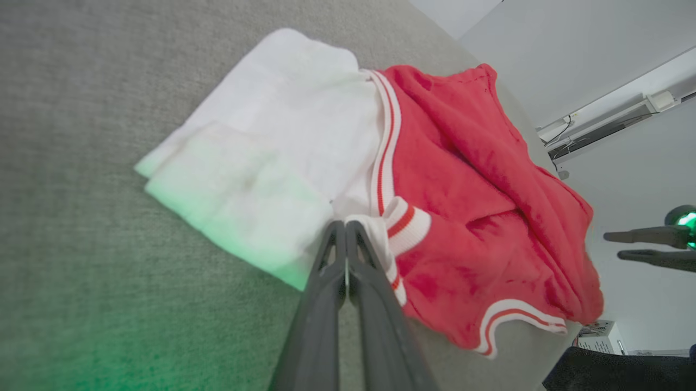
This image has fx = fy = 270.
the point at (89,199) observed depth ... 7.9 cm.
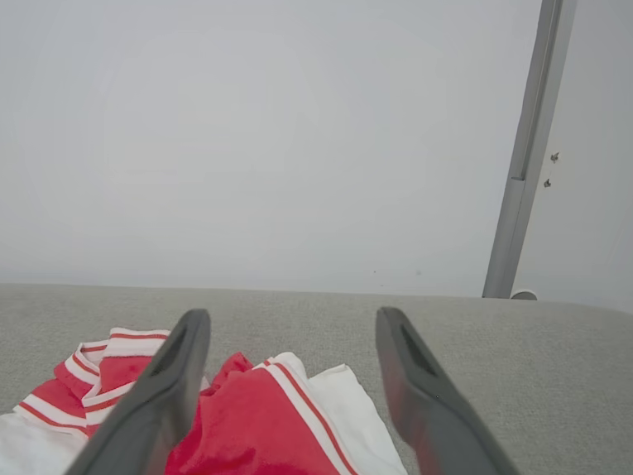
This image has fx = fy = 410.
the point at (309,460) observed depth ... 19.7 cm.
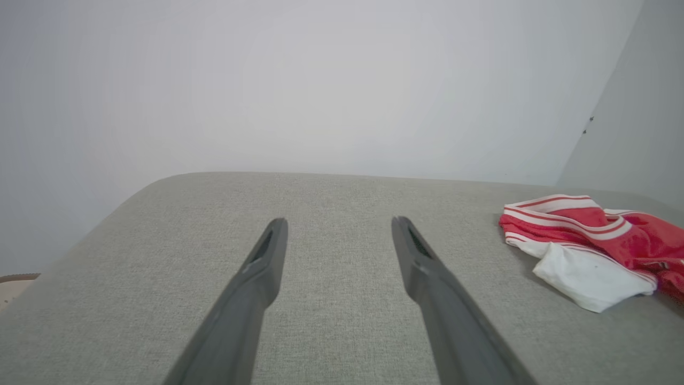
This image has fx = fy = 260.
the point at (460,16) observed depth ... 53.1 cm.
